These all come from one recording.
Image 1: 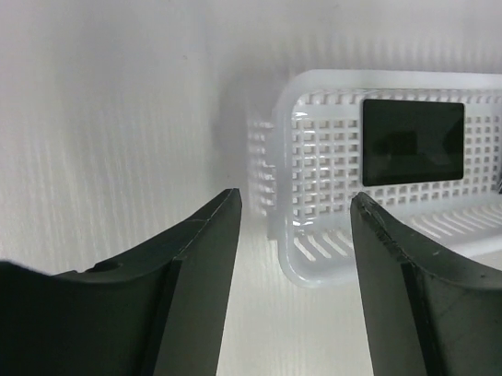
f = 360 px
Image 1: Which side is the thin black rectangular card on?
right
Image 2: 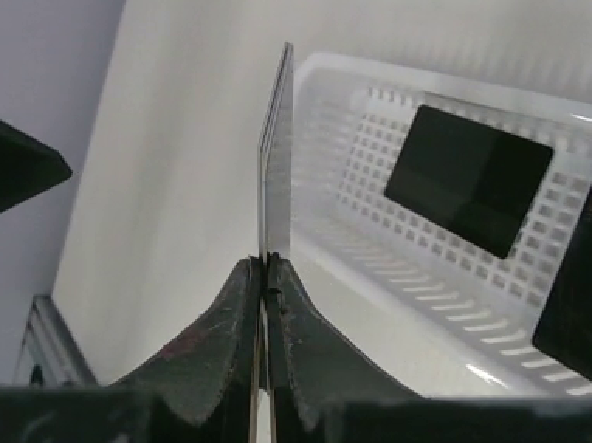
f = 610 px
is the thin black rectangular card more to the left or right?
right
